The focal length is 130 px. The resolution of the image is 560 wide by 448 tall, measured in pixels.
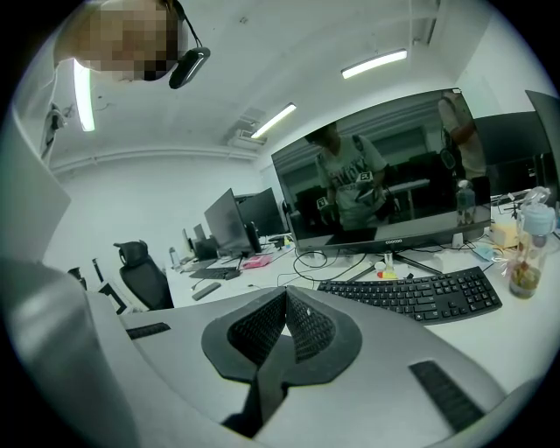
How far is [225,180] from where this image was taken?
10.360ft

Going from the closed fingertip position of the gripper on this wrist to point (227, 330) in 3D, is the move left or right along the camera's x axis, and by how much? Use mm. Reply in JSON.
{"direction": "left", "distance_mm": 20}

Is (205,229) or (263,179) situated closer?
(205,229)

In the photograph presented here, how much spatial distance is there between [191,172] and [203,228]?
132.4cm

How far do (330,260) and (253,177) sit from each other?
12.518 feet

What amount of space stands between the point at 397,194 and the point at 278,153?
367 mm

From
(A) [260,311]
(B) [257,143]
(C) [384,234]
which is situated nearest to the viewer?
(A) [260,311]

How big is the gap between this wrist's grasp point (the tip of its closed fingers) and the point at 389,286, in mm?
302

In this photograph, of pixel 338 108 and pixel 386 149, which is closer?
pixel 386 149

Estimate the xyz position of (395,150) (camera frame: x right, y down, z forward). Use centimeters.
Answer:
(26.0, -17.3, 23.1)

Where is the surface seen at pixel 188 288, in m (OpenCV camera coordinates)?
(-0.565, 0.380, 0.628)

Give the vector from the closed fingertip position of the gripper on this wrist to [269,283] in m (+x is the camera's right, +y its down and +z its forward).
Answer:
(-0.057, 0.186, 0.395)

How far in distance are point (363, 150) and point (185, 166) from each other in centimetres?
344.5

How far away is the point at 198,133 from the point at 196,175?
1.073m

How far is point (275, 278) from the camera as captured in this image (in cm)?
52.8

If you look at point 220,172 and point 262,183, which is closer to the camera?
point 220,172

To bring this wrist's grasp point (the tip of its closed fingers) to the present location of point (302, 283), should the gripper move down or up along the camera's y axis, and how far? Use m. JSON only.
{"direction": "down", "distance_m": 0.157}

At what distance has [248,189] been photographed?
363.3 centimetres

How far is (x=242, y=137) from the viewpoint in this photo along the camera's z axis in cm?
279.7

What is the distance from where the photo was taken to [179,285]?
0.691m

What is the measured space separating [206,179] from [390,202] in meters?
3.441

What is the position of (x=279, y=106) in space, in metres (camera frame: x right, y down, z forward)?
(-0.134, -2.894, 2.624)

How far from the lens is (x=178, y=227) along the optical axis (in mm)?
2231

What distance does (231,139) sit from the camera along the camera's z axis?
9.670 feet

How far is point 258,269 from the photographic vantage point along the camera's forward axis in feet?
2.229

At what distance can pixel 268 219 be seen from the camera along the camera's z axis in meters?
1.071

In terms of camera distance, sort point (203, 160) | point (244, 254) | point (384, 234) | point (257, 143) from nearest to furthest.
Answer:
point (384, 234) → point (244, 254) → point (203, 160) → point (257, 143)
